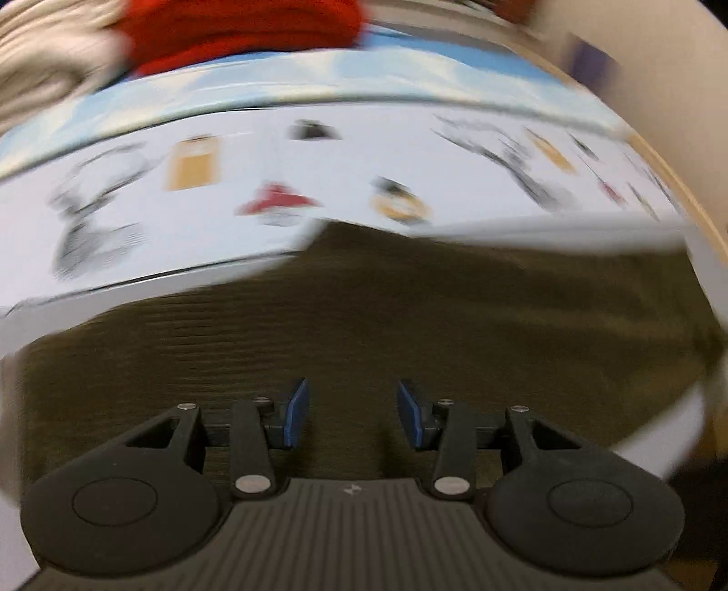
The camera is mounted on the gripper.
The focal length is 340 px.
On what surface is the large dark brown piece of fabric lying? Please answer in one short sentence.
It is lying on a white sheet with a printed pattern that includes deer.
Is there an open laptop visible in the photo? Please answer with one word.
No
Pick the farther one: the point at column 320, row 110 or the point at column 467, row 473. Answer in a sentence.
Measured from the camera, the farther of the point at column 320, row 110 and the point at column 467, row 473 is the point at column 320, row 110.
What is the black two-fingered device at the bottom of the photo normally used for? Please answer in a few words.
Grasping and holding objects
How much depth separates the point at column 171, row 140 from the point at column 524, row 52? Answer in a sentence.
Behind the point at column 171, row 140, at a greater camera distance, sits the point at column 524, row 52, by 63.7 centimetres.
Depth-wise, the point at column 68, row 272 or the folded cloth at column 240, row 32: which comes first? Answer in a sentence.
Of the folded cloth at column 240, row 32 and the point at column 68, row 272, the one nearer the lens is the point at column 68, row 272.
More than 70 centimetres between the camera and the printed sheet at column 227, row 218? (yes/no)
No
